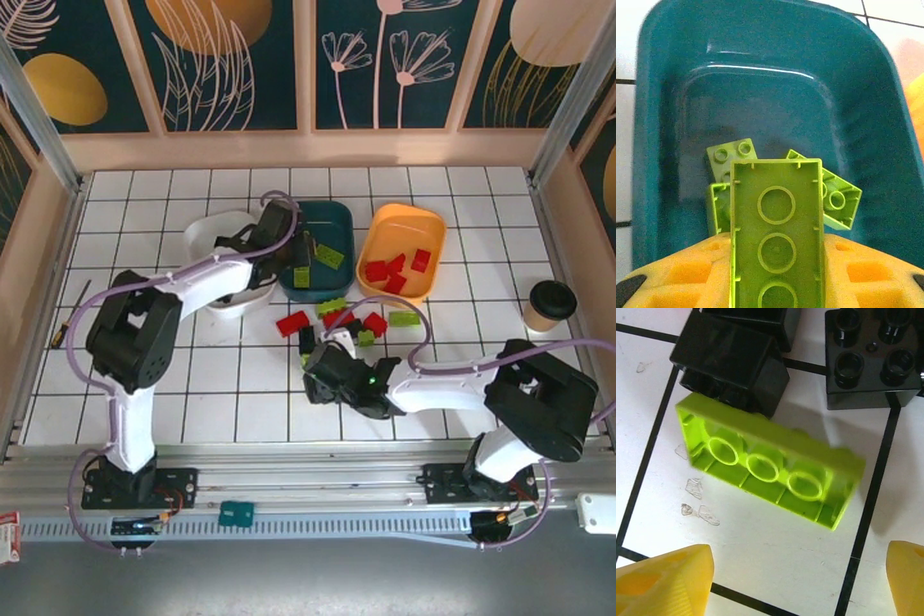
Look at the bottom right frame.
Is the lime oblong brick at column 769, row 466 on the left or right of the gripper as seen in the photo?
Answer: left
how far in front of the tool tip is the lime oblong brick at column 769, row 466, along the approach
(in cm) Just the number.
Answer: 1.5
